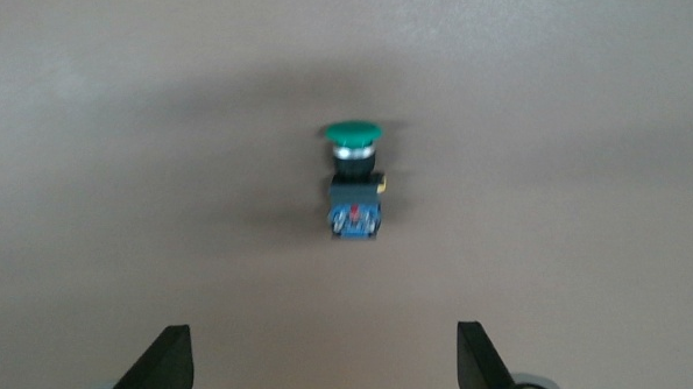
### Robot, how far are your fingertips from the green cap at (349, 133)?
Around 164mm, I'd say.

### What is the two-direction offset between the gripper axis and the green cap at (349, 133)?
Move the gripper 9mm to the right and 66mm up.

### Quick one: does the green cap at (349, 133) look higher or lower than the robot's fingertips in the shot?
In the shot, the green cap at (349, 133) appears higher than the robot's fingertips.

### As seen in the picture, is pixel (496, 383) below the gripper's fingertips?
Yes.

